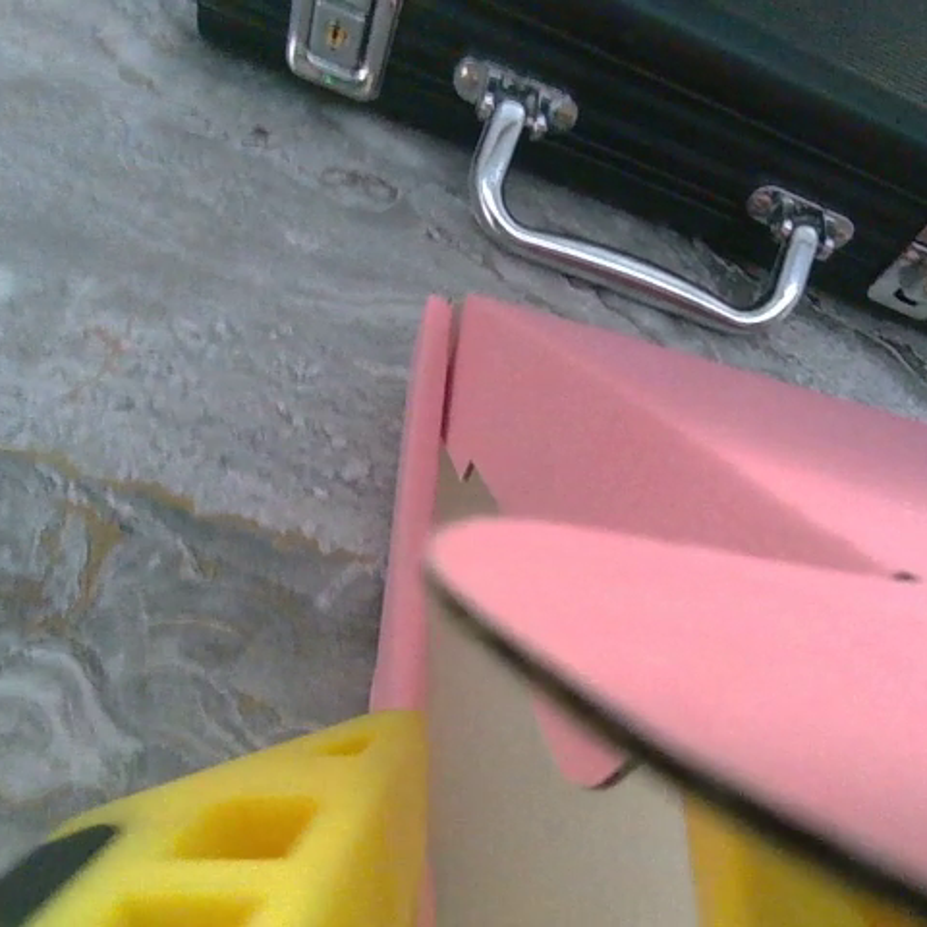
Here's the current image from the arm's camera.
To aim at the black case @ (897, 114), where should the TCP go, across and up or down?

Right by 10 cm; up by 7 cm.

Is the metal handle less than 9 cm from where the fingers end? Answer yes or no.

No.

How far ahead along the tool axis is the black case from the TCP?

17 cm.

